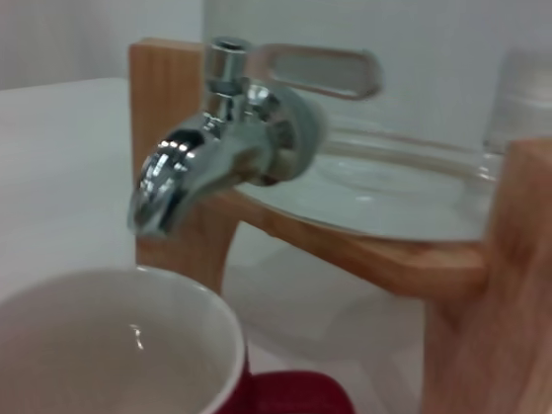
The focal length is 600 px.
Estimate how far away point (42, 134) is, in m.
0.554
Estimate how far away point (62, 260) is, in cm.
37.1
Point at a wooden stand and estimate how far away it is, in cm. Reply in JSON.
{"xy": [487, 290], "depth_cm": 19.1}
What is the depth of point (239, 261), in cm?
37.8
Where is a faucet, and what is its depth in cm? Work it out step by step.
Location: (257, 133)
Edges: (140, 235), (310, 49)
Size in pixels = √((310 − 140)² + (235 − 49)²) = 252 px
Actual size ≈ 7.1 cm
Distance from the camera = focal length × actual size / size in pixels = 600 × 7.1 / 252 = 16.9 cm
